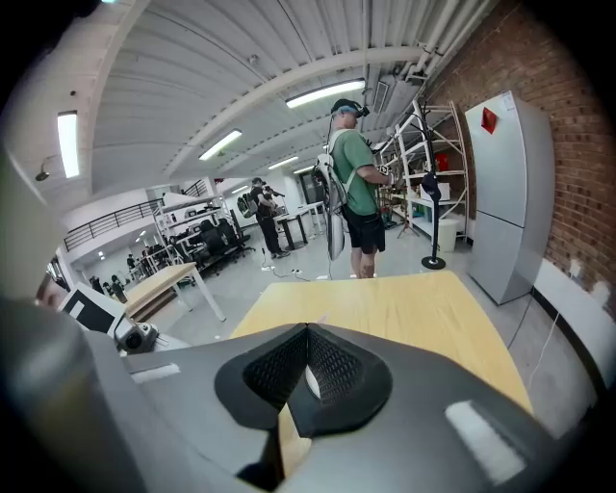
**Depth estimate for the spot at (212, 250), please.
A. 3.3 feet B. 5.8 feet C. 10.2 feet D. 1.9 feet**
C

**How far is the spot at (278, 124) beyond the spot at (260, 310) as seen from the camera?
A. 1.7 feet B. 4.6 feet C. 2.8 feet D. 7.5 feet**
D

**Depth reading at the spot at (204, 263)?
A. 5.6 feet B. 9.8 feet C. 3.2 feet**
B

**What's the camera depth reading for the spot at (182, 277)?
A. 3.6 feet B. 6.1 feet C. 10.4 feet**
A

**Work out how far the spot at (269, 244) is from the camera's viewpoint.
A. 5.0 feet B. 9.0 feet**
B

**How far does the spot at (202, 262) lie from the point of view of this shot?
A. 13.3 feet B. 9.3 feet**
B

